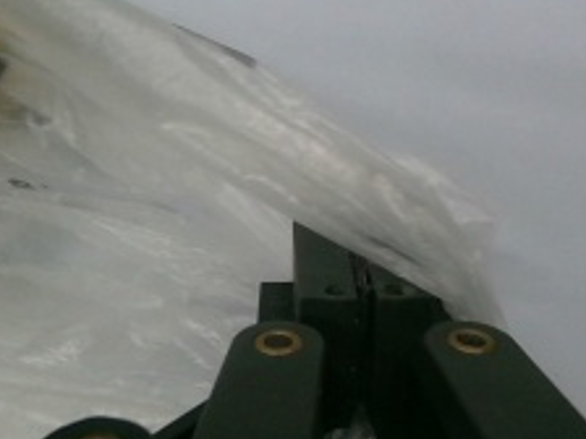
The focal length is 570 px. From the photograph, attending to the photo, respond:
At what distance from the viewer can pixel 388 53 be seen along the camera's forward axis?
0.523 feet

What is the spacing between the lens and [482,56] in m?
0.154

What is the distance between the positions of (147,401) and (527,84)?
0.391ft

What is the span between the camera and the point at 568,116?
0.140 metres

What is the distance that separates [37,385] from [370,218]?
72mm

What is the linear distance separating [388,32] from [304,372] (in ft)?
0.399

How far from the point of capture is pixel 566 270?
0.402 feet

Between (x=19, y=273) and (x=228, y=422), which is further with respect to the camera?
(x=19, y=273)

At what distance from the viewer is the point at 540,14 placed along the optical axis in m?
0.157

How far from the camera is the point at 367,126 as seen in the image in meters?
0.149

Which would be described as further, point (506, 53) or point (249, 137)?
point (506, 53)

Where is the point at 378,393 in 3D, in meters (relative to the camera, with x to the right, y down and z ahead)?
(0.012, 0.025, 0.082)

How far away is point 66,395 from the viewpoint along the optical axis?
10.7 cm

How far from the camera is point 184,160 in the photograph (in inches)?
5.30

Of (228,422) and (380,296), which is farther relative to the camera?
(380,296)

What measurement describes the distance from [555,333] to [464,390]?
0.206 feet

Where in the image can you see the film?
[150,197]

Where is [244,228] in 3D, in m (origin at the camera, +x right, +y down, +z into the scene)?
(-0.010, 0.002, 0.122)
